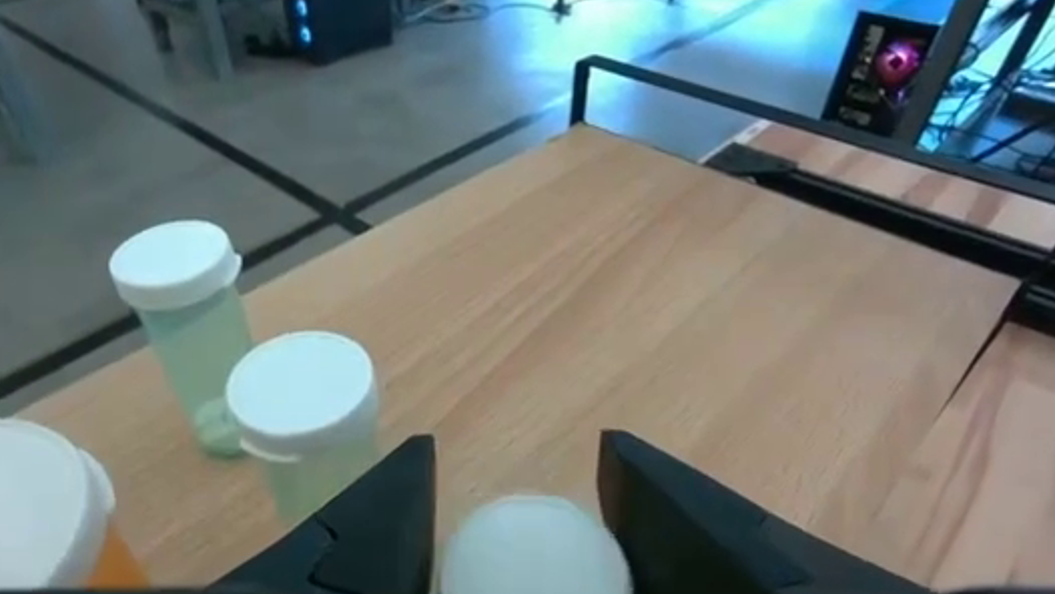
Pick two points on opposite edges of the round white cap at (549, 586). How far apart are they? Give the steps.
Actual size ≈ 2.4 cm
Edge pixels: (440, 586), (628, 586)
Size in pixels = 628 − 440 = 188 px
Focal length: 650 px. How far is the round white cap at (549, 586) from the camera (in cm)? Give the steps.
Distance = focal length × actual size / size in pixels = 650 × 2.4 / 188 = 8.3 cm
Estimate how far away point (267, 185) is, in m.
2.213
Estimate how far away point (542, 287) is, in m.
0.232
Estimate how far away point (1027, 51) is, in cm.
207.0
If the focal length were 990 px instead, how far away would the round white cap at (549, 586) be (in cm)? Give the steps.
Distance = focal length × actual size / size in pixels = 990 × 2.4 / 188 = 12.6 cm
